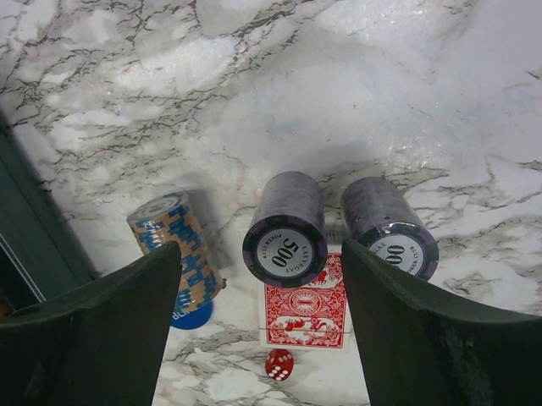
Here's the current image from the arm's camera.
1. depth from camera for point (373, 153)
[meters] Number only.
0.200
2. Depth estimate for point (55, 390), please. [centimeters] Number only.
6.6
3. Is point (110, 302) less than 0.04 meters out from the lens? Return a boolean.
false
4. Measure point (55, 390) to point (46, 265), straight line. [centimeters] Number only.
18.1
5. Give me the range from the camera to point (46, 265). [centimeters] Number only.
21.4
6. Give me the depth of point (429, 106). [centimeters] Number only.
18.6
